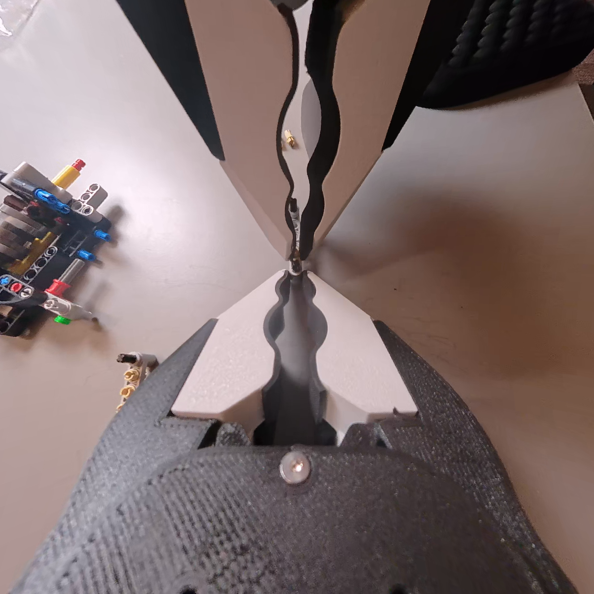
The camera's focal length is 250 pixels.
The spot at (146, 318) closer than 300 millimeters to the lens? yes
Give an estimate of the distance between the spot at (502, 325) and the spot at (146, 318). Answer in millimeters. approximately 212 millimeters
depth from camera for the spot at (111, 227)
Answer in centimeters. approximately 17.1 centimeters
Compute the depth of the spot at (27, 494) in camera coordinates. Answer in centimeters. approximately 12.6 centimeters
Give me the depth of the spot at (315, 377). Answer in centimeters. approximately 7.4 centimeters
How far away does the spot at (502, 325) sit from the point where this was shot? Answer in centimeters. approximately 14.6 centimeters
